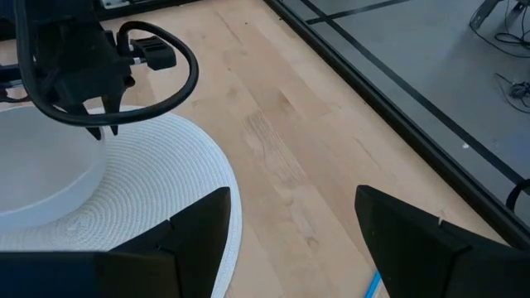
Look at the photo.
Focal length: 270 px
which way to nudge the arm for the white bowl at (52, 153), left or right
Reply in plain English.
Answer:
I'd say left.
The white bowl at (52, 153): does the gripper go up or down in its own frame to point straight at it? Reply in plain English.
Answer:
Move the gripper down.
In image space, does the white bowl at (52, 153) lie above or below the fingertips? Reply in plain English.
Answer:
The white bowl at (52, 153) appears above the fingertips in the picture.
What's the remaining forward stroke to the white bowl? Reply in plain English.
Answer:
Approximately 222 mm.
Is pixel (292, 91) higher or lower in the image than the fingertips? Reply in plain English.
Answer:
In the image, pixel (292, 91) appears higher than the fingertips.
